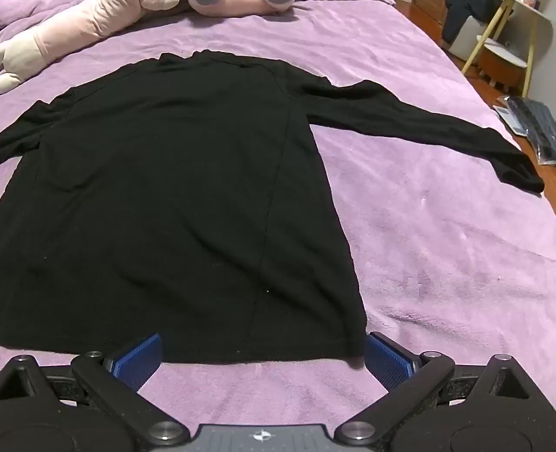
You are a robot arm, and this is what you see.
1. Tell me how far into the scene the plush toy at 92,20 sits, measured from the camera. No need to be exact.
~0.63 m.
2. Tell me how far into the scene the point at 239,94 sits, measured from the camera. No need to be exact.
~0.46 m.
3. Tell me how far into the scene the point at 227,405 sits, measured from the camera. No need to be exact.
~0.23 m.
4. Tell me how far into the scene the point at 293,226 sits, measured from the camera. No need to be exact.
~0.31 m.
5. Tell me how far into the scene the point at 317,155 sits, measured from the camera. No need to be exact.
~0.37 m.
